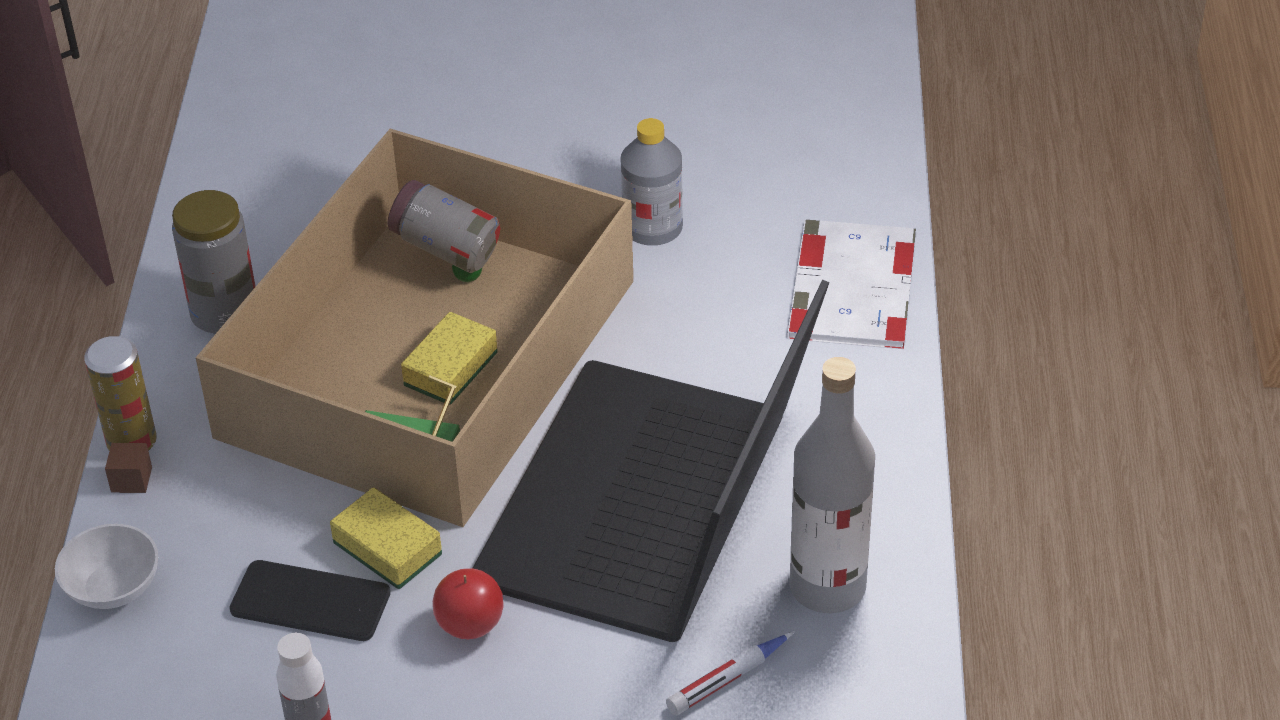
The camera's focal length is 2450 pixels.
What's the distance to the marker at (x=723, y=675) from the camera position? Answer: 2.32 metres
What's the distance to the block at (x=128, y=467) from the camera position? Answer: 2.50 metres
What's the distance to the bottle at (x=832, y=500) from the camera position? Answer: 2.28 metres
What's the distance to the book at (x=856, y=284) from the camera position? Answer: 2.71 metres
